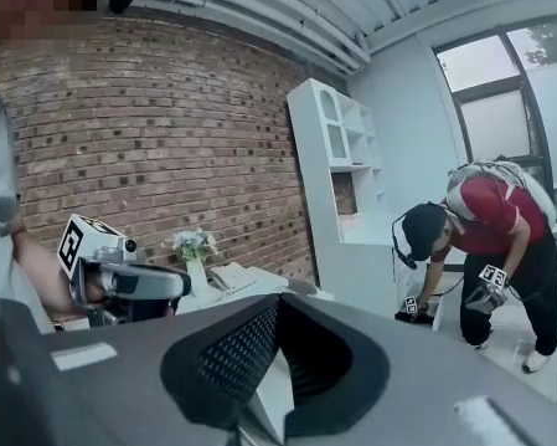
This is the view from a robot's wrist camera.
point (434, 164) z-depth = 1.55 m
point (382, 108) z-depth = 1.78 m
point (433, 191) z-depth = 1.64 m
